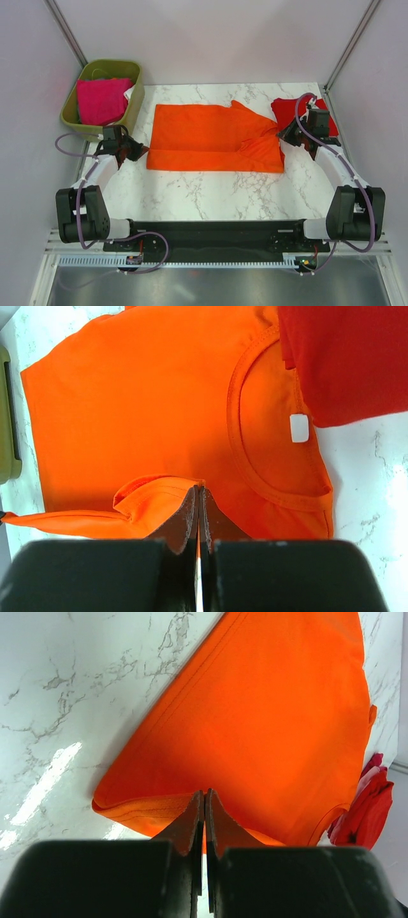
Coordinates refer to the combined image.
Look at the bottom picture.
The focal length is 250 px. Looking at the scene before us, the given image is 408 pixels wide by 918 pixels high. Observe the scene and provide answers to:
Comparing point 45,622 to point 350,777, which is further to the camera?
point 350,777

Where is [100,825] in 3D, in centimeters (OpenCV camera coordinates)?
(-8.9, 4.9, 20.4)

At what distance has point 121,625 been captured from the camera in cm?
15.8

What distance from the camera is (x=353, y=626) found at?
0.312m

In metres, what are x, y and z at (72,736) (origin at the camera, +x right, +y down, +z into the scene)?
(-0.090, -0.020, 0.165)

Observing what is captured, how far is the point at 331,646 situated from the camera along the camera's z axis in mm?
307

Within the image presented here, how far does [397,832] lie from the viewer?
784mm

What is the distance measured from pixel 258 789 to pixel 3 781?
0.890ft

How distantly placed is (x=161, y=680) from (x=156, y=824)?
0.117m

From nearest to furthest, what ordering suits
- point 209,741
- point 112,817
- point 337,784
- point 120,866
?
point 120,866, point 112,817, point 209,741, point 337,784

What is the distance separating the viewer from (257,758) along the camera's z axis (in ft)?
1.008

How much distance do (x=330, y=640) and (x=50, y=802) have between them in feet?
1.111

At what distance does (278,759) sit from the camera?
341 mm

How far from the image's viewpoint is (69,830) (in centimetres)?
18.9

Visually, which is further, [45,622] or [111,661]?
[111,661]

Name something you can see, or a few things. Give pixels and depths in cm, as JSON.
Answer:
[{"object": "orange t-shirt", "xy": [274, 727], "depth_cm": 30.4}]

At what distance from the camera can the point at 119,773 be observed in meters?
0.196

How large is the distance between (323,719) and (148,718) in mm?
290
